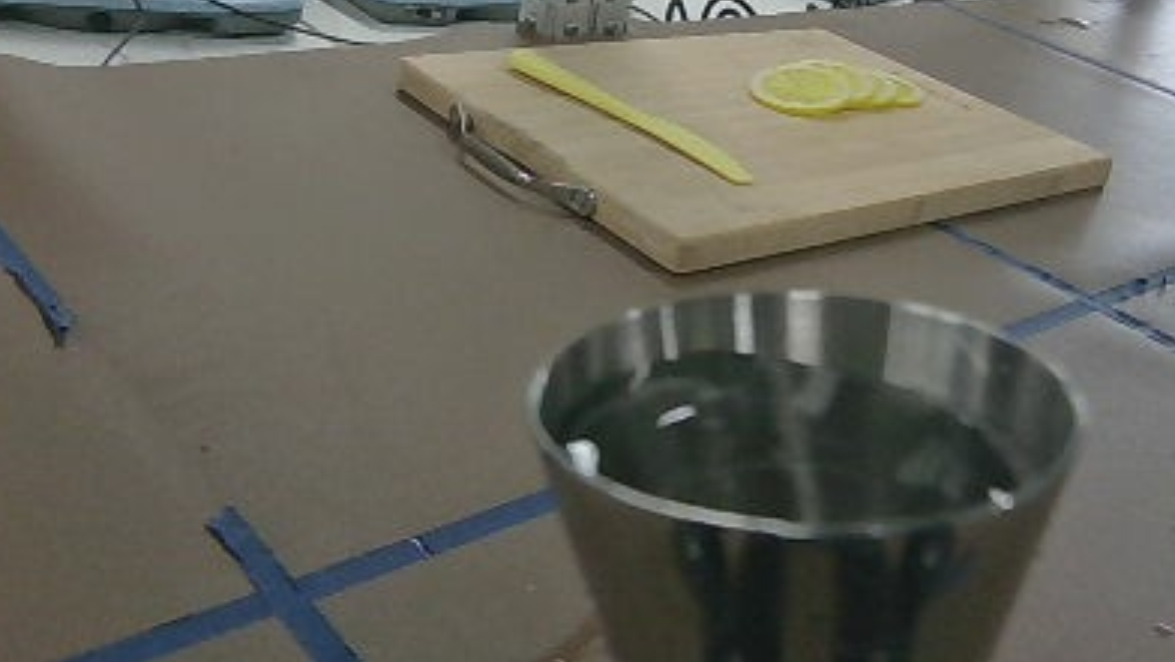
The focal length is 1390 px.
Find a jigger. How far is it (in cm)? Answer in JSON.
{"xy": [798, 546], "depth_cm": 16.3}
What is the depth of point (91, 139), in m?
0.619
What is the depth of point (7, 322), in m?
0.471
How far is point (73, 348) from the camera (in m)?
0.462
